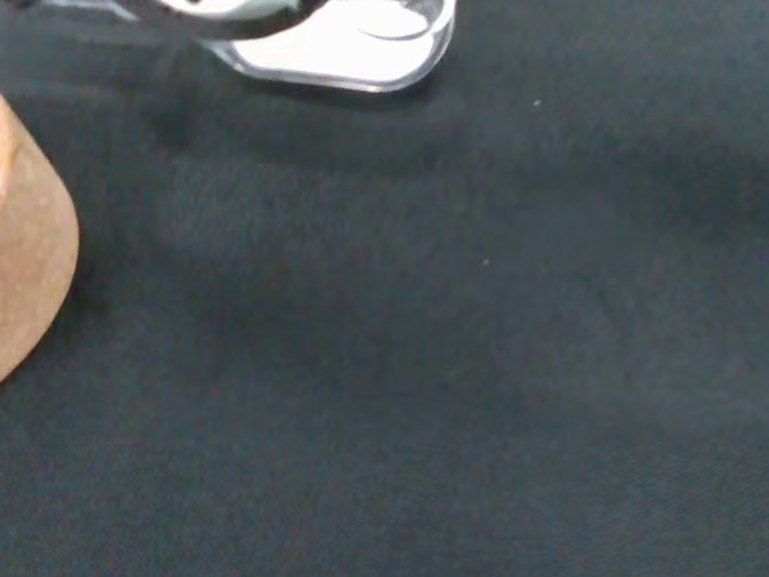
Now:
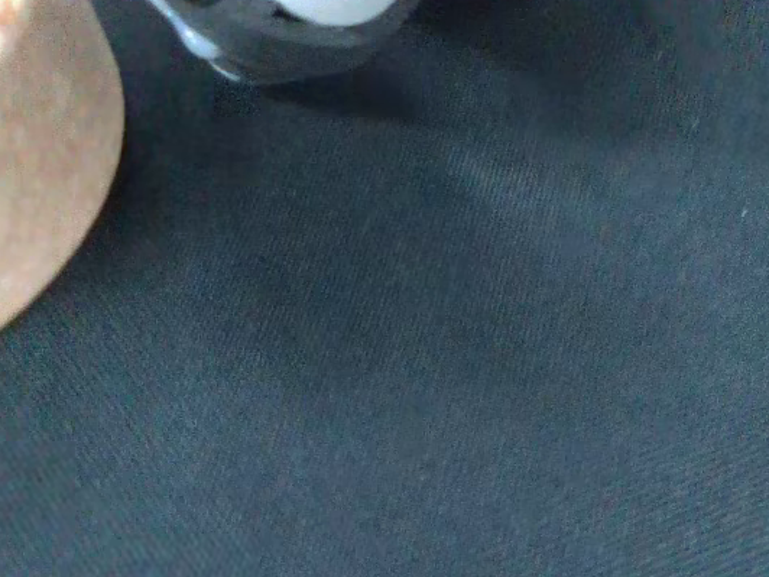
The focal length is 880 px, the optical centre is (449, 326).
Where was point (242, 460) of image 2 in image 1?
[152, 449]
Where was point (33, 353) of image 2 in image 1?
[24, 393]
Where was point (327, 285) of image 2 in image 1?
[208, 336]
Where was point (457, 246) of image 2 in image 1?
[292, 304]
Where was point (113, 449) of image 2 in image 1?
[73, 448]
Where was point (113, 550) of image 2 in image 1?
[74, 507]
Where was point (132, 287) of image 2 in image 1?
[84, 347]
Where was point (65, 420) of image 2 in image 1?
[44, 432]
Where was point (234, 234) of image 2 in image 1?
[149, 308]
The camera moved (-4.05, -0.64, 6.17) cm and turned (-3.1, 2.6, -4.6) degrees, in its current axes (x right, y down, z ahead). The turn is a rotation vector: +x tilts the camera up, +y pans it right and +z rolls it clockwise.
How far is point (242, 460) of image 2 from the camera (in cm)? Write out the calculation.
Match in image 1: (152, 449)
Lens distortion: small
Corrected for the turn = (152, 449) rotated by (3.1, -2.6, 4.6) degrees = (101, 376)
Shift in x = 101 - 242 = -141 px
Pixels from centre = 101 - 449 = -348 px
Depth = (focal length * move right - pixels from centre * move ahead) / shift = (880 * (-4.05) - (-348) * 6.17) / (-141) = (-3564 - (-2147.16)) / (-141) = -1416.84 / (-141) = 10.0 cm
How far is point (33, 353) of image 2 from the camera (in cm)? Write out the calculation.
Match in image 1: (24, 393)
Lens distortion: small
Corrected for the turn = (24, 393) rotated by (3.1, -2.6, 4.6) degrees = (-28, 310)
Shift in x = -28 - 33 = -61 px
Pixels from centre = -28 - 449 = -477 px
Depth = (focal length * move right - pixels from centre * move ahead) / shift = (880 * (-4.05) - (-477) * 6.17) / (-61) = (-3564 - (-2943.09)) / (-61) = -620.91 / (-61) = 10.2 cm
